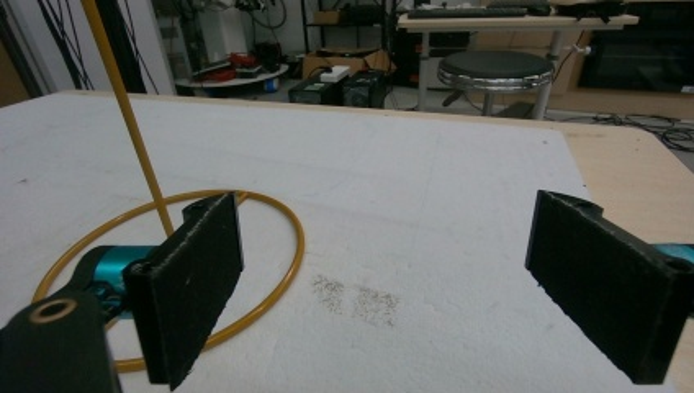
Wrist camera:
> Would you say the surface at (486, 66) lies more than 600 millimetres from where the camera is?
Yes
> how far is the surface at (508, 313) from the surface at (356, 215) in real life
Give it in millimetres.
Approx. 121 millimetres
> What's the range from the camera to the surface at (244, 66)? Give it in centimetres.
Approx. 267.2 centimetres
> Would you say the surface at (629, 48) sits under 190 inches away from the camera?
Yes
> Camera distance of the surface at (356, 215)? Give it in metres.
Approx. 0.265 metres
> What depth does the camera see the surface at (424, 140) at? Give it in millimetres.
Approx. 375 millimetres
